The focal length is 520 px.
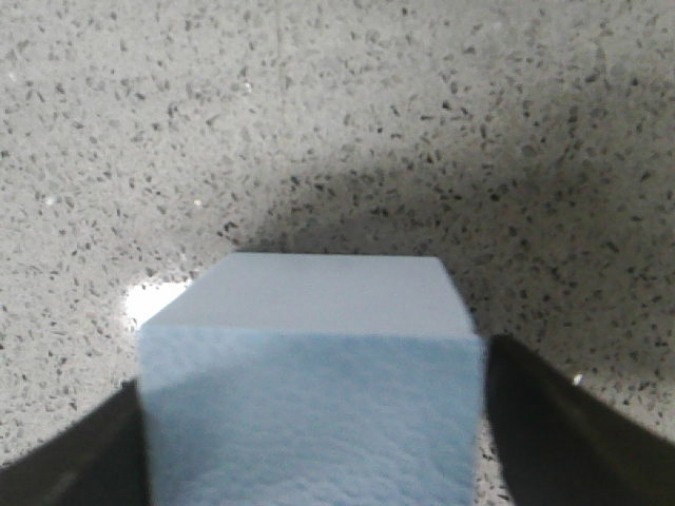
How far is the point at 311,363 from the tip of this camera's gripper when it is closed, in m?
0.031

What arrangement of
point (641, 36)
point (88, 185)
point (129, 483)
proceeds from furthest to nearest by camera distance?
1. point (88, 185)
2. point (641, 36)
3. point (129, 483)

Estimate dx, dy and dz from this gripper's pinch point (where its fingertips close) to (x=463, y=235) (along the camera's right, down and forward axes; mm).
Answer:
(33, -33, 28)

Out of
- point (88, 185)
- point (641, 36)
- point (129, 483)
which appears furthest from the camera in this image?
point (88, 185)

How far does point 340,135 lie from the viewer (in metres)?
0.143

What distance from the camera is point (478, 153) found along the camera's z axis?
0.140m

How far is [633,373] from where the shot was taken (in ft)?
0.481

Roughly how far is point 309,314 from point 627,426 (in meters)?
0.053

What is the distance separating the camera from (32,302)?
6.33 inches

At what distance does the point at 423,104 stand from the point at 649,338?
9.0 cm

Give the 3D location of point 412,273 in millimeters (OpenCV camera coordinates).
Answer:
(19, 8, 127)

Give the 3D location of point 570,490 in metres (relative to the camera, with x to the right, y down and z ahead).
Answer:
(0.035, 0.038, 0.079)

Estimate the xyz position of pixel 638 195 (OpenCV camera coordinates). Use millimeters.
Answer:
(80, -12, 138)

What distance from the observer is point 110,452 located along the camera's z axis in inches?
3.00

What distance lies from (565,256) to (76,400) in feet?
0.503

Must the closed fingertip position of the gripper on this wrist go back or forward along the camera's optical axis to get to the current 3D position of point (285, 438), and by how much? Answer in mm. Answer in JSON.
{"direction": "back", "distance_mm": 25}

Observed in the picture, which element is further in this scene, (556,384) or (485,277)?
(485,277)

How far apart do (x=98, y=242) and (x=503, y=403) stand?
0.393ft

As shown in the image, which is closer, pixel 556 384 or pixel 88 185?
pixel 556 384

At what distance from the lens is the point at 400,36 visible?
0.137 meters

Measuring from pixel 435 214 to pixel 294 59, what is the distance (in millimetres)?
57

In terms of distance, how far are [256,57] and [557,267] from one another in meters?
0.100

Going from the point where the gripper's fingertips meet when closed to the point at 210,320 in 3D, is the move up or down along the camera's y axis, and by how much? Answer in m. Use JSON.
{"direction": "up", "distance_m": 0.018}

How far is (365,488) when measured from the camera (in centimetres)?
9.2

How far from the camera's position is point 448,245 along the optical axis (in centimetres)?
14.5

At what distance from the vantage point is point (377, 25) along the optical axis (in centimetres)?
13.7
